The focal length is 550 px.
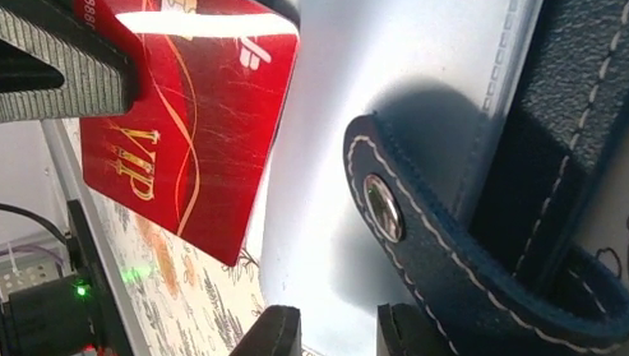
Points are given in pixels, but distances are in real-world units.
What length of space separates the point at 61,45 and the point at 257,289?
0.285 ft

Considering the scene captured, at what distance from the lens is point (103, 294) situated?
0.44 m

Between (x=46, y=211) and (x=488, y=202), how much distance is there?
81.8 centimetres

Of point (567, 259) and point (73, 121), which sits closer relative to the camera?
point (567, 259)

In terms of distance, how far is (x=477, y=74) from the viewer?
0.06 meters

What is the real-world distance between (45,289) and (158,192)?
34.4 centimetres

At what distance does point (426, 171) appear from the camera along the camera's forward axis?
0.244ft

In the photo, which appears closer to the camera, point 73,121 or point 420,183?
point 420,183

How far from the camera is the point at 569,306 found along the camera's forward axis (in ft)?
0.21

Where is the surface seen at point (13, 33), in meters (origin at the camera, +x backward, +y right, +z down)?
(-0.122, -0.067, -0.032)

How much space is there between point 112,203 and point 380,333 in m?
0.32

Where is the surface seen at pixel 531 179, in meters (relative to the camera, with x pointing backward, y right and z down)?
(-0.063, 0.025, 0.000)

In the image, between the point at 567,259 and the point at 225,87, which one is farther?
the point at 225,87

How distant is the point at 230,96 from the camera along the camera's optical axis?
0.12 metres

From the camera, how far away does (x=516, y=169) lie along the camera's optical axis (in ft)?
0.21

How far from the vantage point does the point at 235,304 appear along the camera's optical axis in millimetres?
189

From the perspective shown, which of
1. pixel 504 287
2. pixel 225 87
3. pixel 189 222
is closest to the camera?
pixel 504 287

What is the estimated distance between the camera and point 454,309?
0.215 ft

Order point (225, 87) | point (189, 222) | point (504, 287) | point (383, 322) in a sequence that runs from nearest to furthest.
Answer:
point (504, 287) < point (383, 322) < point (225, 87) < point (189, 222)

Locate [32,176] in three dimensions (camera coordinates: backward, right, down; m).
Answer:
(-0.737, -0.372, -0.003)

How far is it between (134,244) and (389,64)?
0.28 metres

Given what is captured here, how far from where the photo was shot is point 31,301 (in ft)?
1.41

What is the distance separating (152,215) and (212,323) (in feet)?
0.25
